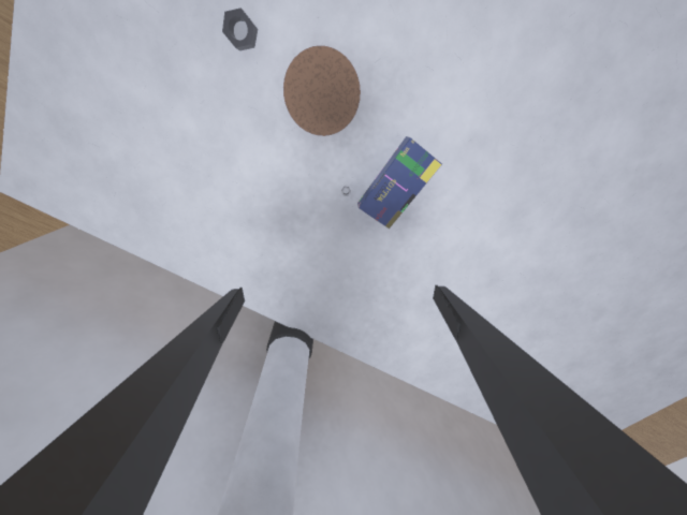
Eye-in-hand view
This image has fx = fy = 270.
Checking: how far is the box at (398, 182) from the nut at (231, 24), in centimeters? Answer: I'd say 26.6 cm.
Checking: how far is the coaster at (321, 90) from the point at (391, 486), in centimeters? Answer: I'd say 72.3 cm.
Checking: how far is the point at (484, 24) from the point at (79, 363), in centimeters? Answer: I'd say 72.2 cm.
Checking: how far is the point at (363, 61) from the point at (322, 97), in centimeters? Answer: I'd say 6.3 cm.
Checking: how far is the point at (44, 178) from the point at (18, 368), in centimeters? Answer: I'd say 26.7 cm.
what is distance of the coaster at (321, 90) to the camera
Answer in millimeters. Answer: Roughly 335 mm from the viewpoint.
